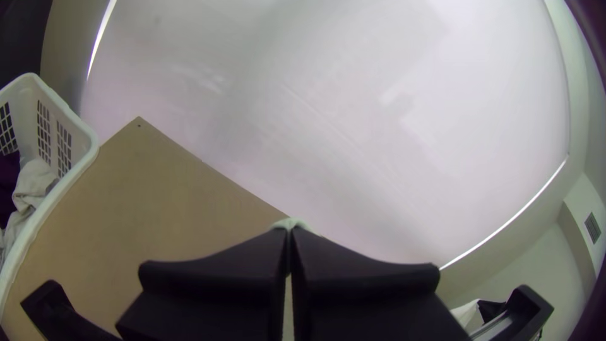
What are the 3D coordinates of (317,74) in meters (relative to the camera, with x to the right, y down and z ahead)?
(0.069, -0.229, 0.456)

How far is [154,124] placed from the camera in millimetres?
553

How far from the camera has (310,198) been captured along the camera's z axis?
67.6 cm

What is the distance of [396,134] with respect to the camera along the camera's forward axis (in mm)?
525

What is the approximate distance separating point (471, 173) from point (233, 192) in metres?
0.78

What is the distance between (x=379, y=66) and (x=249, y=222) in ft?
1.52

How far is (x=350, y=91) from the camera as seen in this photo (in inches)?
18.62

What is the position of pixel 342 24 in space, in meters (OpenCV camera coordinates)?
(0.119, -0.325, 0.381)

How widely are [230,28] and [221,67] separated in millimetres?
99

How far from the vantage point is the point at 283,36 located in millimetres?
409

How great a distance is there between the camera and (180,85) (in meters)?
0.49

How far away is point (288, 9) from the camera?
371 millimetres

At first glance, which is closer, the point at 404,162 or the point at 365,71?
the point at 365,71

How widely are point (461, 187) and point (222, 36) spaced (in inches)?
34.78

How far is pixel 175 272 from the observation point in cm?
3.8

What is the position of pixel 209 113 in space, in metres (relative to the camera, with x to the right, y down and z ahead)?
(-0.204, -0.159, 0.531)

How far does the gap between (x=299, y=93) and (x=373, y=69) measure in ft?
0.61

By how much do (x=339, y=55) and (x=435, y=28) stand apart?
0.882 feet

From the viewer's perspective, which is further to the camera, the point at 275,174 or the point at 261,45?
the point at 275,174

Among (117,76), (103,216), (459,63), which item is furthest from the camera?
(117,76)

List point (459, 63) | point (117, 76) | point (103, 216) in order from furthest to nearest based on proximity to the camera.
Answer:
point (117, 76) > point (459, 63) > point (103, 216)

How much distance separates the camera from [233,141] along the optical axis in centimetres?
57.6
